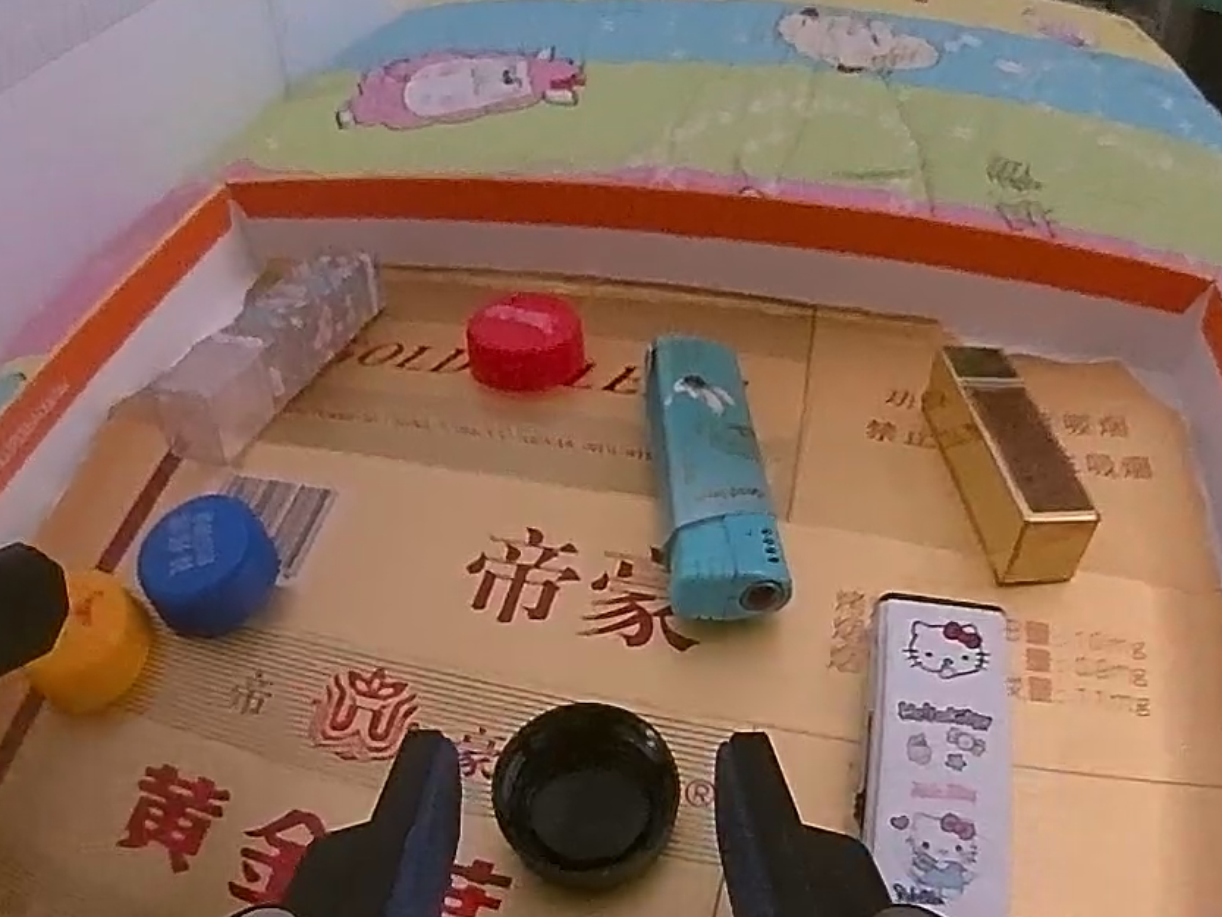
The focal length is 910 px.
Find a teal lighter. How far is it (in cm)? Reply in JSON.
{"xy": [707, 476], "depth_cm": 17.9}
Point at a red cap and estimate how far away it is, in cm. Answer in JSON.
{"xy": [524, 344], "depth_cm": 22.1}
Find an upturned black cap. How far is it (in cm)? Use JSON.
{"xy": [586, 795], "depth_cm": 14.6}
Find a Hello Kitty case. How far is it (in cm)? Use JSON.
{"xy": [938, 744], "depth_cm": 14.0}
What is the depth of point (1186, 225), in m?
0.285
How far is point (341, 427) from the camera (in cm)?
21.9
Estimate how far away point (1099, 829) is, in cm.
13.9
